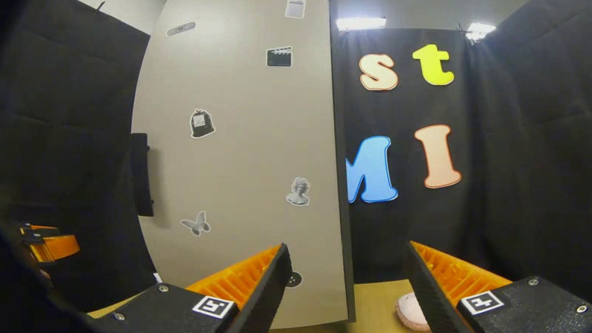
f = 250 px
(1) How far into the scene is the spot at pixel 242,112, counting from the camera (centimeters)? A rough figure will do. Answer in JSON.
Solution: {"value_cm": 39}
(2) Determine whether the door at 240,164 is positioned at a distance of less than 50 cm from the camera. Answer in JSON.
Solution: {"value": true}
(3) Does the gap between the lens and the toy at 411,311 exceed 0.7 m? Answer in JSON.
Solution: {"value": false}
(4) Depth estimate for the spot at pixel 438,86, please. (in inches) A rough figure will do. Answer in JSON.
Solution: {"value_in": 34}
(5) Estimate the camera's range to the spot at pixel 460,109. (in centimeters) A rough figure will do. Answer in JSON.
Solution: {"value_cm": 82}
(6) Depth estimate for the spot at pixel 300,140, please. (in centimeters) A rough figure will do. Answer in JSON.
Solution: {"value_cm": 39}
